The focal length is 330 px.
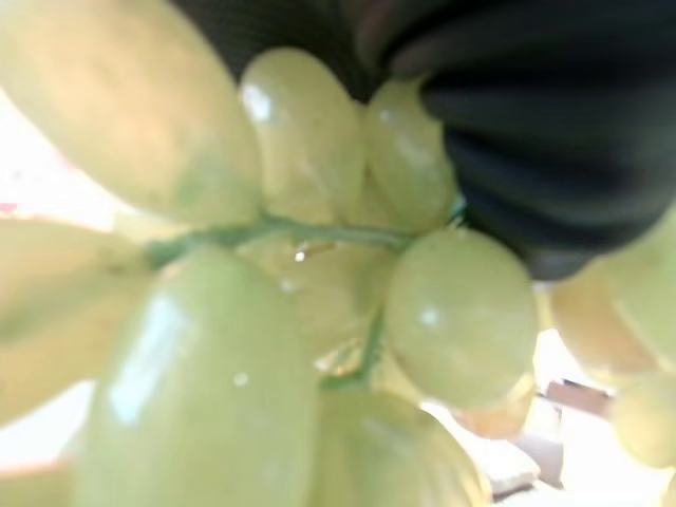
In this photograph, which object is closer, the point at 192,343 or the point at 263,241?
the point at 192,343

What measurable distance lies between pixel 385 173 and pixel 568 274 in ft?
0.143

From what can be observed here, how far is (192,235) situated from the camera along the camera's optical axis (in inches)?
2.40

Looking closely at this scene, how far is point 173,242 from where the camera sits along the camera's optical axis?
0.060 metres

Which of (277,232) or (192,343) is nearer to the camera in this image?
(192,343)

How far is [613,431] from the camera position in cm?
8.3

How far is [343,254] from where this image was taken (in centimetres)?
7.8

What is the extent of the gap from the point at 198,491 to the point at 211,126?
0.054 m

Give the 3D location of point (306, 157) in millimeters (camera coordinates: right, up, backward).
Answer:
(-8, 24, -68)

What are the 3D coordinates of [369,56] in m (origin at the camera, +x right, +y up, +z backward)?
(0.005, 0.042, -0.063)

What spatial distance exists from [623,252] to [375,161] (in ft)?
0.170

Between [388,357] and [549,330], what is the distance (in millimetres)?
46

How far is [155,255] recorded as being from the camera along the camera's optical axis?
5.9 centimetres

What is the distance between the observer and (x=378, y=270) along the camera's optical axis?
0.080 meters

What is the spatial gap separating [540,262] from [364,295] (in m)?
0.037

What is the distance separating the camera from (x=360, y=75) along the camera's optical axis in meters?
0.071

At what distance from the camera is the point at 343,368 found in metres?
0.078

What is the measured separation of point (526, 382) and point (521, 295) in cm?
2.2

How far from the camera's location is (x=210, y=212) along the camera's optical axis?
0.059 m

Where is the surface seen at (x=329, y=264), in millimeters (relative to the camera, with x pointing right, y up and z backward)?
(-4, 2, -77)
